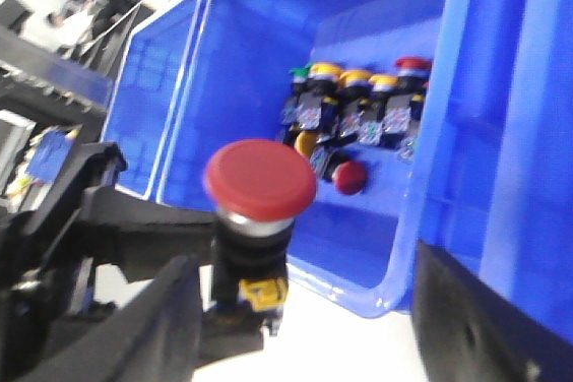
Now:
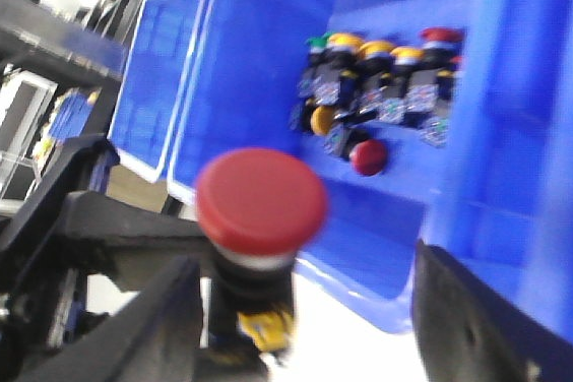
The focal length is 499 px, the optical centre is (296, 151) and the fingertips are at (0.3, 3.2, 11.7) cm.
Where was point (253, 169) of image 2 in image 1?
[257, 153]
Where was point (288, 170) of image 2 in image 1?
[283, 154]
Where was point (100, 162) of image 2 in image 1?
[109, 167]
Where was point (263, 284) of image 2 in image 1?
[262, 252]
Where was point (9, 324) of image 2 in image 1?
[35, 298]
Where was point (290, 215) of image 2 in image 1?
[289, 188]
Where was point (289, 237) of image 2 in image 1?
[288, 205]
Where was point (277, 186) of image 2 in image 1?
[278, 166]
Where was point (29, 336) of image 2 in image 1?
[49, 315]
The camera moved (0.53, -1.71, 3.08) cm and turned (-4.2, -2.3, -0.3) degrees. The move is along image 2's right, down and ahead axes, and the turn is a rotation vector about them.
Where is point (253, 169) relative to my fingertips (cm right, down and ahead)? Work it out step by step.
In image 1: (257, 153)
Lens distortion: small
Without the rotation = (257, 153) rotated by (4.2, 2.3, 0.3) degrees = (277, 116)
Shift in y = 116 - 169 = -53 px
Pixels from centre = 116 - 151 = -35 px
Depth = (focal length * move down - pixels from centre * move ahead) / shift = (499 * (-1.71) - (-35) * 3.08) / (-53) = (-853.29 - (-107.8)) / (-53) = -745.49 / (-53) = 14.1 cm
Right of the camera = (x - centre x) * depth / focal length = (253 - 296) * 14.1 / 499 = -1.2 cm
Down from the camera = (y - centre y) * depth / focal length = (169 - 151) * 14.1 / 499 = 0.5 cm
Offset = (right, down, depth) - fingertips = (-1.2, 0.5, 14.1) - (0.3, 3.2, 11.7) = (-1.5, -2.7, 2.4) cm
Is that point where the fingertips would close? no
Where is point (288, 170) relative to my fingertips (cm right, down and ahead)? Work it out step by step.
In image 1: (283, 154)
Lens distortion: small
Without the rotation = (283, 154) rotated by (4.2, 2.3, 0.3) degrees = (303, 117)
Shift in y = 117 - 170 = -53 px
Pixels from centre = 117 - 151 = -34 px
Depth = (focal length * move down - pixels from centre * move ahead) / shift = (499 * (-1.71) - (-34) * 3.08) / (-53) = (-853.29 - (-104.72)) / (-53) = -748.57 / (-53) = 14.1 cm
Right of the camera = (x - centre x) * depth / focal length = (288 - 296) * 14.1 / 499 = -0.2 cm
Down from the camera = (y - centre y) * depth / focal length = (170 - 151) * 14.1 / 499 = 0.5 cm
Offset = (right, down, depth) - fingertips = (-0.2, 0.5, 14.1) - (0.3, 3.2, 11.7) = (-0.5, -2.7, 2.4) cm
Is that point where the fingertips would close? no
